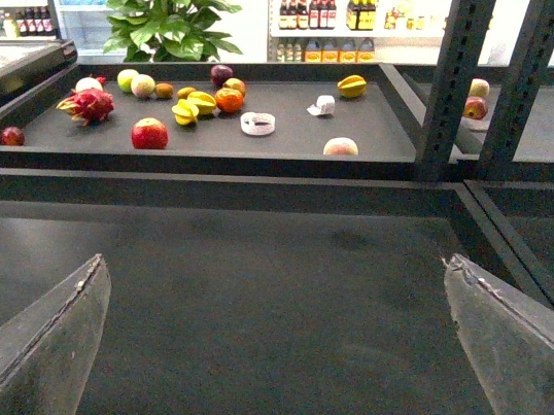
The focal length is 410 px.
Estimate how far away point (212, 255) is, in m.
0.733
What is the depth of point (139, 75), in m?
1.455
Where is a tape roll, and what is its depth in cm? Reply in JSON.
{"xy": [256, 124], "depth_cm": 117.3}
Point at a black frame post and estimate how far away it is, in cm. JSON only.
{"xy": [545, 15], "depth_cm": 65.2}
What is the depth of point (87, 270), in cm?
8.7
